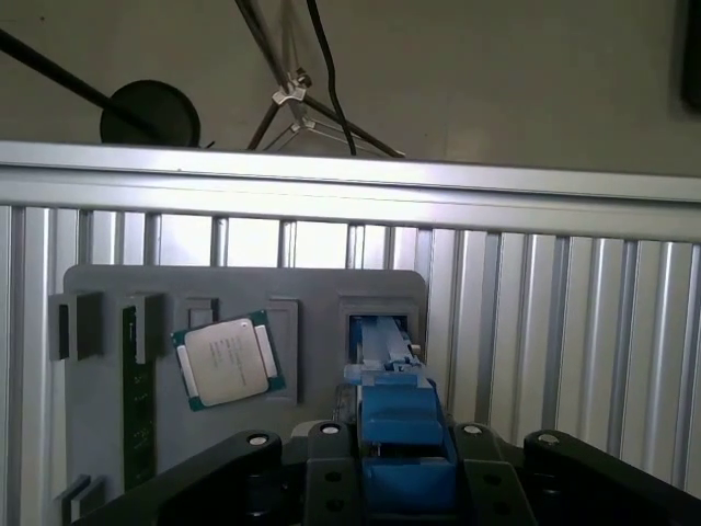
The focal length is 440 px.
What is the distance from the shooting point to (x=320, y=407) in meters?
0.246

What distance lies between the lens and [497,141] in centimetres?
104.0

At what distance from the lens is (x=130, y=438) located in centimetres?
22.7

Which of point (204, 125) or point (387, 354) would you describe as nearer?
point (387, 354)

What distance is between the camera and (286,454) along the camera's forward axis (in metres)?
0.105

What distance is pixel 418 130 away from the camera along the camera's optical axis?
1035mm

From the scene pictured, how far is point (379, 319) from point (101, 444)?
17.3 centimetres

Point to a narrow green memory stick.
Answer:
[138, 404]

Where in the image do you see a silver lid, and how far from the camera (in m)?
(229, 359), 0.234 m

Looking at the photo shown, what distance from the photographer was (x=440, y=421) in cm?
10.8

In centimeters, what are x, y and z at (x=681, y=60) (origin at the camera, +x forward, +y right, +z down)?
(105.3, 81.3, -51.1)

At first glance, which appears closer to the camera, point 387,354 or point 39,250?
point 387,354

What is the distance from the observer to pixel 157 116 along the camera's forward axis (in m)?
0.972

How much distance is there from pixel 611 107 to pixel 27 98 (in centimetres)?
140.7

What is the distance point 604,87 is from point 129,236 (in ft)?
3.847

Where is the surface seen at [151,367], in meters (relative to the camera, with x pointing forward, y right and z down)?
(0.243, -0.112, 0.055)

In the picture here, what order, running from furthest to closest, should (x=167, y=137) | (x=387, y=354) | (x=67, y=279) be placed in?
(x=167, y=137)
(x=67, y=279)
(x=387, y=354)

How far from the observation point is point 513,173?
26.3cm

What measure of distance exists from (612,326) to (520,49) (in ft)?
3.290
